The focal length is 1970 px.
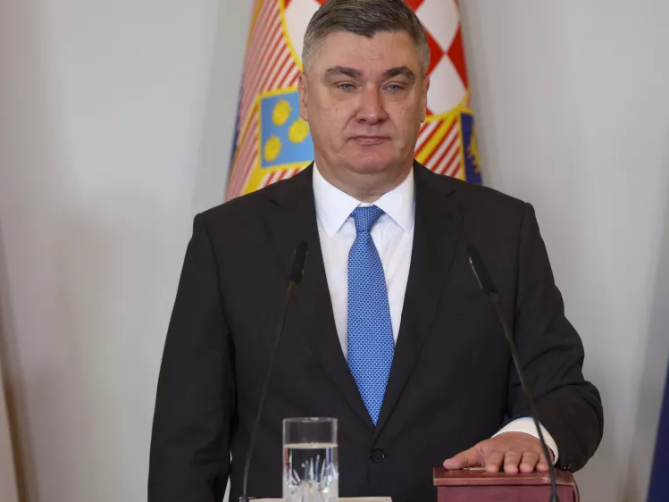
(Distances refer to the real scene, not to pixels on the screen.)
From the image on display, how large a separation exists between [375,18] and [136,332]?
263 cm

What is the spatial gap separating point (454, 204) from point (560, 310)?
30 cm

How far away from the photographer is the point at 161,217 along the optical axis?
20.2 ft

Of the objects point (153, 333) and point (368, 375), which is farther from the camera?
point (153, 333)

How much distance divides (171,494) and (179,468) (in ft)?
0.16

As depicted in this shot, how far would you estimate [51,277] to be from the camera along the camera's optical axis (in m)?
6.07

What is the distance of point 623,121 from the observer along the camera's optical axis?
20.9 feet

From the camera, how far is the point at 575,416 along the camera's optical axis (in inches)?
132

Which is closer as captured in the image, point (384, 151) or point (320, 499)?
point (320, 499)

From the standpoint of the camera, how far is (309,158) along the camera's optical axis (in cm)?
517

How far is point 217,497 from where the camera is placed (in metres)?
3.73

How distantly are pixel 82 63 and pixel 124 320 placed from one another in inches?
31.8

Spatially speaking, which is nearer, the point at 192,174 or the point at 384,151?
the point at 384,151

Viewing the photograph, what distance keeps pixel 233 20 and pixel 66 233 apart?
867 mm

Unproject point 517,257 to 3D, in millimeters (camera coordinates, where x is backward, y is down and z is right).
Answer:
(-3771, 13, 351)

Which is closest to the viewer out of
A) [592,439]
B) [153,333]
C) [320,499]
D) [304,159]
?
[320,499]

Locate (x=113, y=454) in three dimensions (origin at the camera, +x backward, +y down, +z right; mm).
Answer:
(-6130, 631, -685)

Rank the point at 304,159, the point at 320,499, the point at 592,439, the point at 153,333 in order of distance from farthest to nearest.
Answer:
the point at 153,333, the point at 304,159, the point at 592,439, the point at 320,499

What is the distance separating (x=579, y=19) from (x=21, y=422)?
86.6 inches

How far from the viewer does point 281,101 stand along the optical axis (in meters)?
5.28

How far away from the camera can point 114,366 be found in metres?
6.14

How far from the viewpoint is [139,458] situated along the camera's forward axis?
616 cm

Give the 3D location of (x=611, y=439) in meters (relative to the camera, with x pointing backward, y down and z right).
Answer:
(-6.34, 0.61, 0.89)
